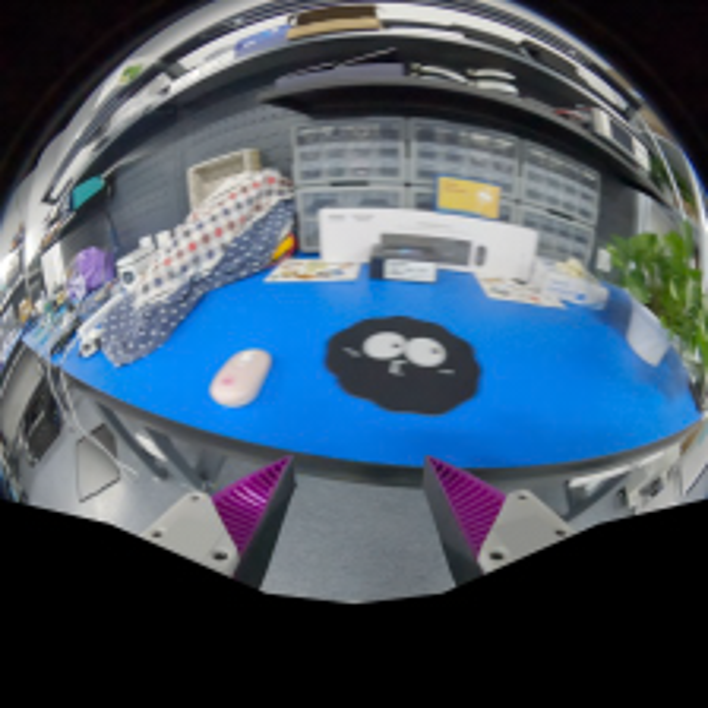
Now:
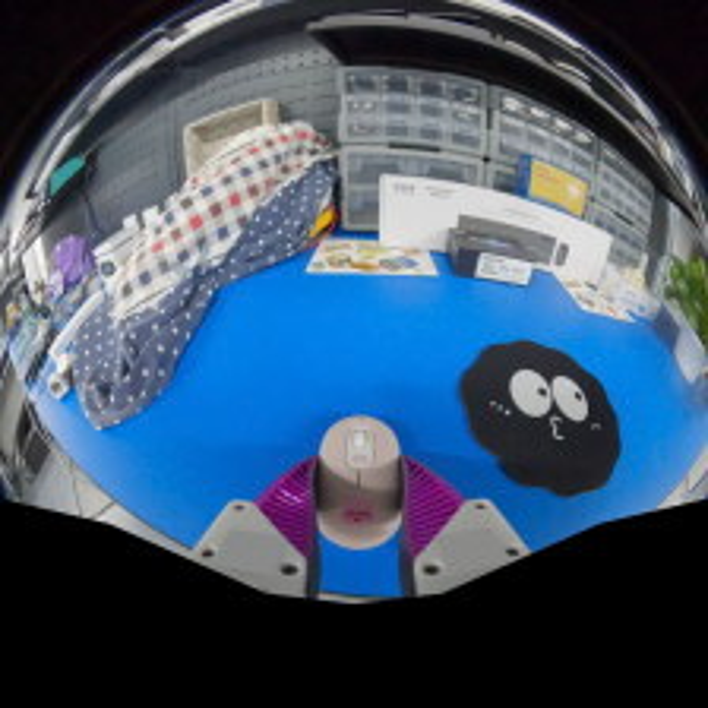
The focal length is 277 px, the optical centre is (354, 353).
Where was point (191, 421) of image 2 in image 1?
[175, 358]
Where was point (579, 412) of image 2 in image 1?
[431, 361]
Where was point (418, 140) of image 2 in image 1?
[351, 178]
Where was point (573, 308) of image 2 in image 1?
[480, 297]
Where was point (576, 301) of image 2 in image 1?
[486, 292]
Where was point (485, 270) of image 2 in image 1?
[392, 272]
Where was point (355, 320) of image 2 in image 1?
[282, 308]
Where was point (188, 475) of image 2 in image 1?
[165, 381]
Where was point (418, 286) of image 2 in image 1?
[339, 288]
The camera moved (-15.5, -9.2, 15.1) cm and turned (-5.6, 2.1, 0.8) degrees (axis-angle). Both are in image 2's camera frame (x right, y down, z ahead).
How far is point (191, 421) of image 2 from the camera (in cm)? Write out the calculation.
In image 1: (175, 358)
Lens distortion: too large to triangulate
Depth by eye ≈ 22.7 cm
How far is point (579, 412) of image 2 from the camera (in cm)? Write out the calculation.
In image 1: (431, 361)
Lens distortion: too large to triangulate
Depth by eye ≈ 21.9 cm
